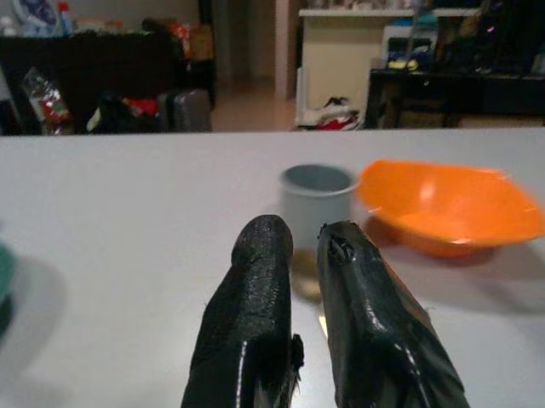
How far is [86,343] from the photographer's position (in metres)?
0.272

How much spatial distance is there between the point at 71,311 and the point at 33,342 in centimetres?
3.4

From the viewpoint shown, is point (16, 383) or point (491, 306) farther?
point (491, 306)

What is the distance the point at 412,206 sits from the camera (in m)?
0.424

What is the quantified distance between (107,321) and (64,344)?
1.33 inches

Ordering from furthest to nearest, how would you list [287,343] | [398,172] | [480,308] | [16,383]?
[398,172] → [480,308] → [16,383] → [287,343]

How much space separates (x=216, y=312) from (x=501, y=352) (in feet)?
0.936

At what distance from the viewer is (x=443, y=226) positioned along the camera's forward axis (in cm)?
40.1

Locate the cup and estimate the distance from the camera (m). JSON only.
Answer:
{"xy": [317, 205], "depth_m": 0.309}

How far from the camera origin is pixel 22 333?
0.927 feet

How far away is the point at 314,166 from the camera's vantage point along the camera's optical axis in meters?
0.366

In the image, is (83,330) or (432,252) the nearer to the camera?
(83,330)

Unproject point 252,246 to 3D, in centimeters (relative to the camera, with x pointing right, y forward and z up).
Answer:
(-0.5, 7.9, -0.9)

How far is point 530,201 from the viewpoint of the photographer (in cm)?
35.3

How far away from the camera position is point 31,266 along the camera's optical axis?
0.355 meters

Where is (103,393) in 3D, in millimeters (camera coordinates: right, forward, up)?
(-117, 236, -128)

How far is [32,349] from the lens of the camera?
0.881 feet

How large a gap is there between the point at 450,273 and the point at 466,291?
0.084 feet
